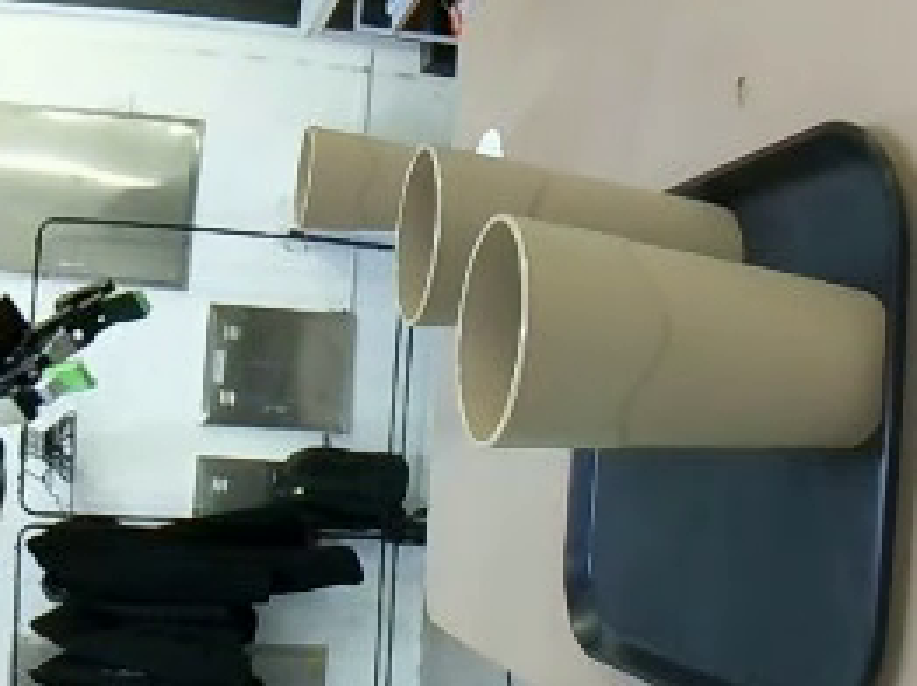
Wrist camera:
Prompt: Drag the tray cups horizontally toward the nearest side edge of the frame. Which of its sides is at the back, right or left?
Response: left

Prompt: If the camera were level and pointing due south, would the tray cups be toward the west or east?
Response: west

